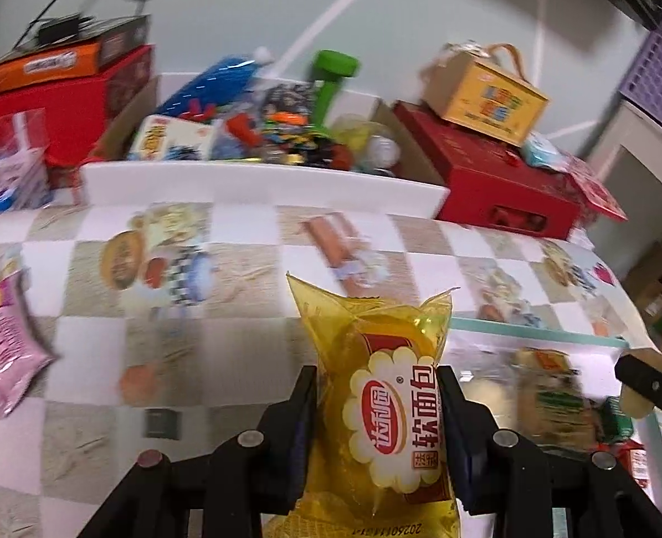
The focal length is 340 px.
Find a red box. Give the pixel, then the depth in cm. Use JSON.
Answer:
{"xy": [497, 185], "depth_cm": 45.5}

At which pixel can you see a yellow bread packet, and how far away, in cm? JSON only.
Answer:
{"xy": [386, 418], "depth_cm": 8.0}

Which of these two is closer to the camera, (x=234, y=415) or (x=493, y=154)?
(x=234, y=415)

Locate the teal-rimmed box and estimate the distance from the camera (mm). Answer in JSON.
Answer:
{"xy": [542, 332], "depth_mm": 269}

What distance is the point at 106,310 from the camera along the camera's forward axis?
213 millimetres

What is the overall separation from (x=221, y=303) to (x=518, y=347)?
24.4 centimetres

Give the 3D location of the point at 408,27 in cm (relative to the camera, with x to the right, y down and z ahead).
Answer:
(11.9, -42.8, 47.9)

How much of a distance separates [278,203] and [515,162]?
43.0 cm

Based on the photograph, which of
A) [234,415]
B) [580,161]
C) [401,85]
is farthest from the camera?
[580,161]

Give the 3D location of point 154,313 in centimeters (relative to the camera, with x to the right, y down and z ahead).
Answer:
(-13.1, 3.0, 22.5)

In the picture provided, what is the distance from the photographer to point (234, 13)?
424mm

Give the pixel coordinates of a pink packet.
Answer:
[4,351]

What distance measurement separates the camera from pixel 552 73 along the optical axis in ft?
1.793

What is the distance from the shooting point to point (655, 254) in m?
1.122

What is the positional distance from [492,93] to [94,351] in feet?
2.119

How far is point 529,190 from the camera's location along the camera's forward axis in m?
0.476

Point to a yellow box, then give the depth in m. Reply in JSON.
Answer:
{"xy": [486, 96], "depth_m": 0.498}

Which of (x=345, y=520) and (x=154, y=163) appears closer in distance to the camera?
(x=345, y=520)

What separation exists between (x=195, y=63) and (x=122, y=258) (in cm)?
42.1

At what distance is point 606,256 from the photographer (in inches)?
46.21

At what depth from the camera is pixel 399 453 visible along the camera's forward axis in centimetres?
7.6

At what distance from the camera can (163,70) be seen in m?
0.467
